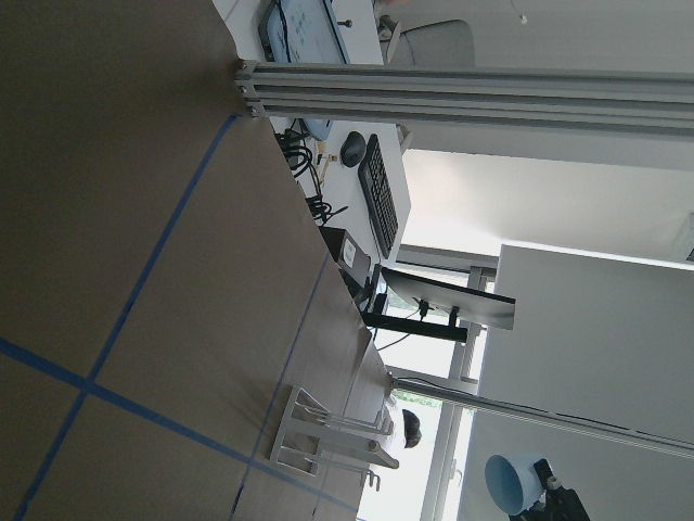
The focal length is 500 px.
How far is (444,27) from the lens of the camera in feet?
6.320

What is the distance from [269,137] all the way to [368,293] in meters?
0.811

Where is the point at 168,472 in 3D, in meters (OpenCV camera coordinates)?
(-0.214, 0.250, 0.602)

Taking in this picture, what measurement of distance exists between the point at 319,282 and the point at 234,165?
1.193 feet

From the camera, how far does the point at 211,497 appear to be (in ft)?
2.302

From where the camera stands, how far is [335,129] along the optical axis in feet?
3.831

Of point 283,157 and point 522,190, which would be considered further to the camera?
point 522,190

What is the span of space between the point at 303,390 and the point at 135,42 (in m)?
0.656

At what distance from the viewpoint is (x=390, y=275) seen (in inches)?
47.81

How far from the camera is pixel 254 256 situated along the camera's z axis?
716 millimetres

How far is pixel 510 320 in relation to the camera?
134.1cm

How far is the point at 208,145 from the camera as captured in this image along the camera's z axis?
1.910ft

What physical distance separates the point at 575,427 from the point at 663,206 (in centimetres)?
144.6

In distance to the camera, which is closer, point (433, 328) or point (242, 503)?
point (242, 503)

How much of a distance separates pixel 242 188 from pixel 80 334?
11.11 inches

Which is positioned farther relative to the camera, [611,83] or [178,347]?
[178,347]

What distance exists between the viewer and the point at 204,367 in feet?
2.099

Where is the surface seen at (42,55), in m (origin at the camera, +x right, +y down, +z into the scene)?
(-0.231, -0.157, 0.380)

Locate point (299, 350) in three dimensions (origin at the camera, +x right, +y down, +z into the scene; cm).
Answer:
(-8.6, 15.6, 91.1)

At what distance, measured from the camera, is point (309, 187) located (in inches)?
42.90

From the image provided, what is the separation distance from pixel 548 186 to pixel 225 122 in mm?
2173

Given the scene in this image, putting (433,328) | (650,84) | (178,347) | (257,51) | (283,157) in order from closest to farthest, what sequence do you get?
1. (650,84)
2. (178,347)
3. (283,157)
4. (257,51)
5. (433,328)

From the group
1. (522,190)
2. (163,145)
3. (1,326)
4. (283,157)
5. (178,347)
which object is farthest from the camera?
(522,190)
